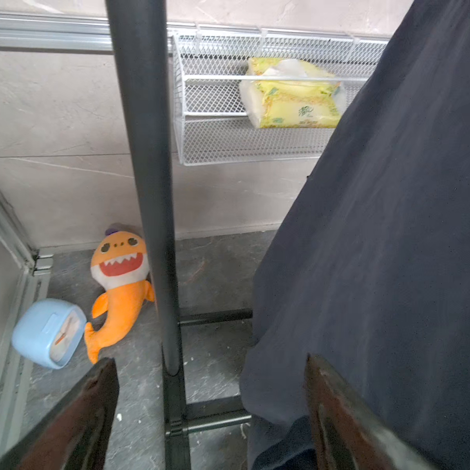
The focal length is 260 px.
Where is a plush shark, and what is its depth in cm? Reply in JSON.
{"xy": [119, 284], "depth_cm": 50.3}
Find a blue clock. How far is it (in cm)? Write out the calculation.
Position in the image: (49, 331)
Endpoints: (22, 316), (78, 346)
Span in pixels = sqrt((78 - 22)^2 + (346 - 316)^2) = 64 px
Real span ≈ 10.7 cm
Distance = focal length * real span / span in pixels = 260 * 10.7 / 64 = 43.5 cm
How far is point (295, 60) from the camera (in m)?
0.353
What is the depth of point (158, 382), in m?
0.465
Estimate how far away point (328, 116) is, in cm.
34.9
